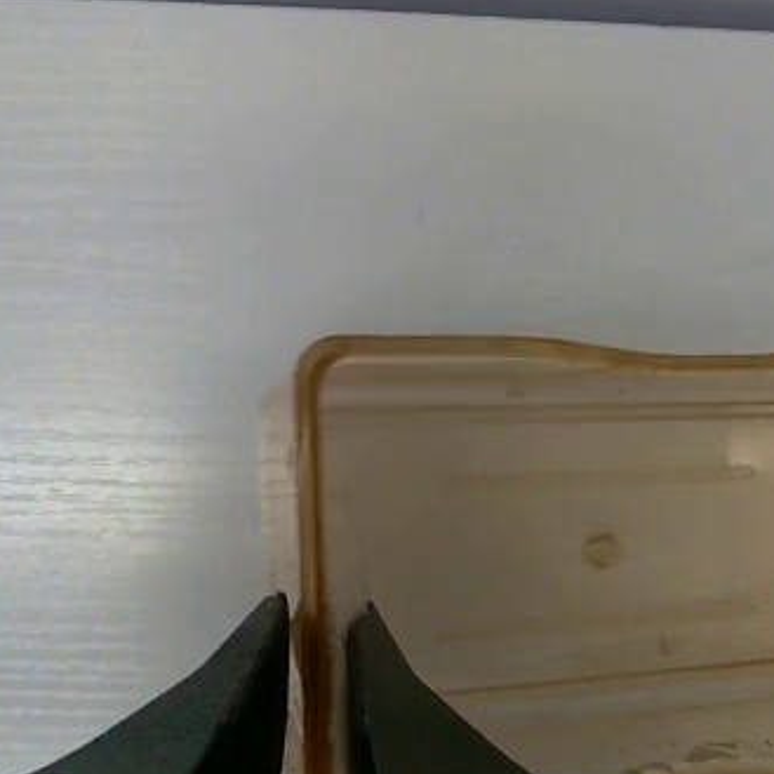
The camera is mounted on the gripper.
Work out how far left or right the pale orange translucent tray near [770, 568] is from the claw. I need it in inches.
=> Right: 4.1in
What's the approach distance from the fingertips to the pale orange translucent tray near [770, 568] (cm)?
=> Approximately 4.7cm
